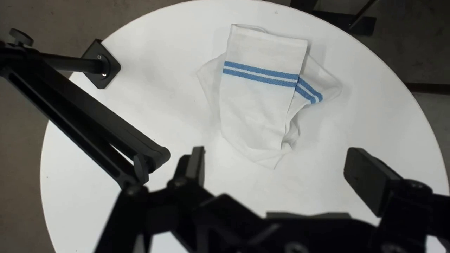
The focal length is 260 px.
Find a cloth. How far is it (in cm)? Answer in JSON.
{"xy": [260, 102], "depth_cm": 51.2}
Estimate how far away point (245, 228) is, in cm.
8.3
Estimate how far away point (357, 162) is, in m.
0.149
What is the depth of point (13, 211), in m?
1.647
